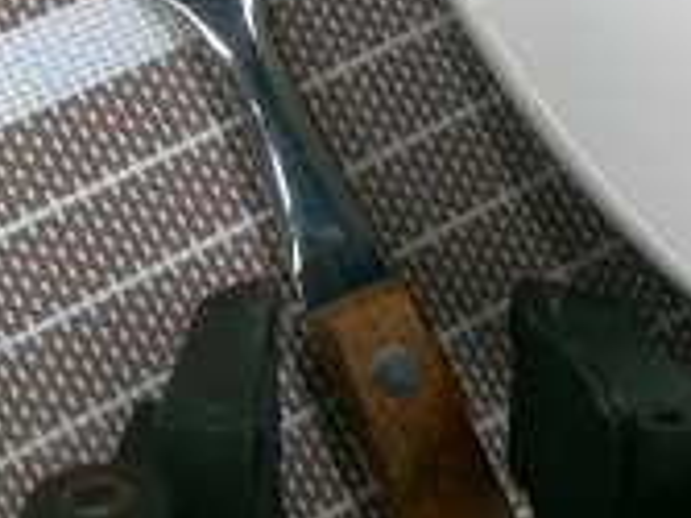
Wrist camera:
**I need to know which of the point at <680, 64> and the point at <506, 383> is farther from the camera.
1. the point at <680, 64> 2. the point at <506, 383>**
2

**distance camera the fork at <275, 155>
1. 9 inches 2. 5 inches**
2

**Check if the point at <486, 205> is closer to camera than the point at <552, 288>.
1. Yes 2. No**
2

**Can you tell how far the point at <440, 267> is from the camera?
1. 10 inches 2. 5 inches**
2

